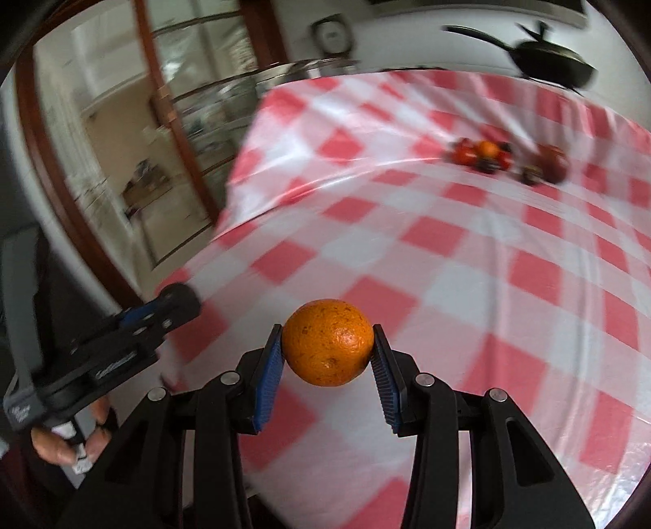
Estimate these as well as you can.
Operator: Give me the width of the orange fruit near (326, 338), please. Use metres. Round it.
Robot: I'd put it at 0.04m.
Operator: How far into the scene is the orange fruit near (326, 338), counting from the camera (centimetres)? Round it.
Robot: The camera is 10cm from the orange fruit near (326, 338).
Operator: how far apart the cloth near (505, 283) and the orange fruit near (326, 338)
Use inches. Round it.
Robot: Close to 7in.
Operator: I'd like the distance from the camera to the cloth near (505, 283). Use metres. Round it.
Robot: 0.17m, roughly.
